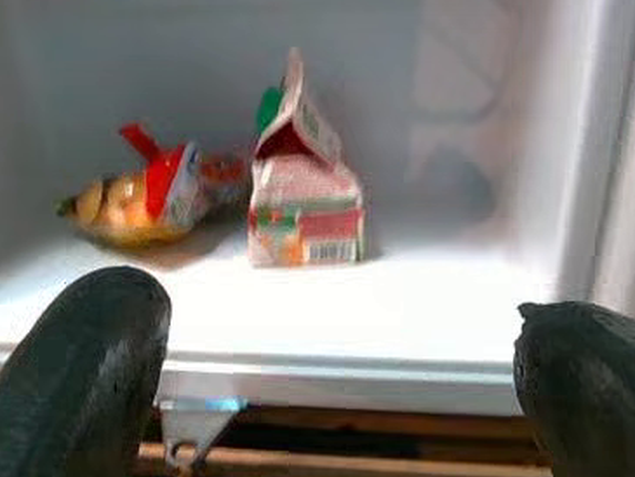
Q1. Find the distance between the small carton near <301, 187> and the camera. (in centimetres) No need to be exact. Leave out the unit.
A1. 41

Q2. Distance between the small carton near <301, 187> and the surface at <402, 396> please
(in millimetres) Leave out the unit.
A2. 131

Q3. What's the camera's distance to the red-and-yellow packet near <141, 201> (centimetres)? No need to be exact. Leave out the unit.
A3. 43

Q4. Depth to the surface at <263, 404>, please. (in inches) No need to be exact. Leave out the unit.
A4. 15

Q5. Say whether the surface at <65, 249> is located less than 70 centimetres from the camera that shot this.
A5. Yes.

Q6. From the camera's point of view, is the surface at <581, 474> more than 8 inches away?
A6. No.

